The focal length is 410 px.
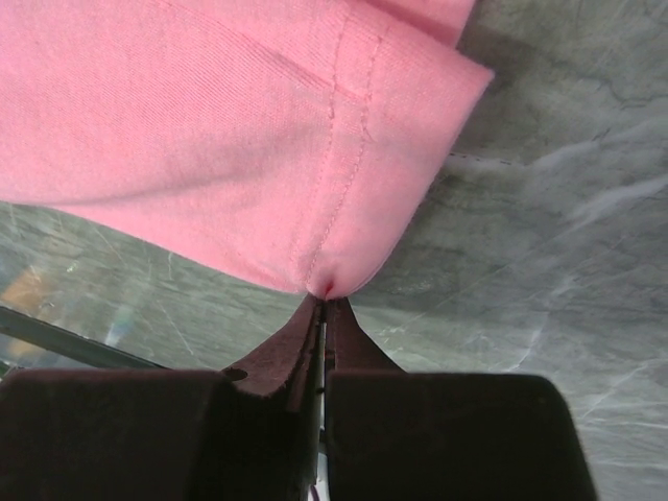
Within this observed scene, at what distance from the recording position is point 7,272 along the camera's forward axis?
0.869 ft

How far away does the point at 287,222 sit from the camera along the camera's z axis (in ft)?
0.35

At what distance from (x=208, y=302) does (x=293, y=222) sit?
0.11m

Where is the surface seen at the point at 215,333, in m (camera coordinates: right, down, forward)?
(-0.072, 0.048, 0.232)

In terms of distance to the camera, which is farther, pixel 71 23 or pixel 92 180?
pixel 92 180

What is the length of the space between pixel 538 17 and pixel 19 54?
0.347 feet

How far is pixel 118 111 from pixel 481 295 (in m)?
0.11

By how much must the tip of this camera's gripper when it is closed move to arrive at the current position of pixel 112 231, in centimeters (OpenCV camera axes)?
(-8.7, -2.5, 1.5)

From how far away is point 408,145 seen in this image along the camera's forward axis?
0.245ft

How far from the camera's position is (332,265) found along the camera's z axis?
112 millimetres

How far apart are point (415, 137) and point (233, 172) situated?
0.149 feet

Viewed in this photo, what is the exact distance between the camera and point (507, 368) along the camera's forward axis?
0.16 m

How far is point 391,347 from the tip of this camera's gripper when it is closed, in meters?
0.04

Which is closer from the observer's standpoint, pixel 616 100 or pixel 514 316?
pixel 616 100

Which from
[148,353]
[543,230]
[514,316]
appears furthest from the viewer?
[148,353]

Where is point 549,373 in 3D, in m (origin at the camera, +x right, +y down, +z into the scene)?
(0.076, 0.046, 0.150)

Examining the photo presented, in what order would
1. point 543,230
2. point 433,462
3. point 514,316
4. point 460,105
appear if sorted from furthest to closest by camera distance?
point 514,316, point 543,230, point 460,105, point 433,462

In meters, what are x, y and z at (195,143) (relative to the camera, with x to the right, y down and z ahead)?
(-0.032, -0.023, 0.089)

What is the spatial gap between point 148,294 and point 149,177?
0.13 metres

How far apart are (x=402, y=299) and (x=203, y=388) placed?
11.0 cm

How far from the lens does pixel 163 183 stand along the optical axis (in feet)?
0.34

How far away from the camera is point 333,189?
91 mm

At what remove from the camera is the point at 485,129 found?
0.255ft

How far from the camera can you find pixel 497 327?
0.441 ft

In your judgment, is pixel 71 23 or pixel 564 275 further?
pixel 564 275

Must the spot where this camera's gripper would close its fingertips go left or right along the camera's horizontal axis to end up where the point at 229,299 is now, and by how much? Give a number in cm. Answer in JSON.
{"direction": "left", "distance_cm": 4.5}

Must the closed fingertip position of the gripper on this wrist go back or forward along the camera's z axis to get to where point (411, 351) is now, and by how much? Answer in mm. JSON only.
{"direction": "forward", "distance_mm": 22}
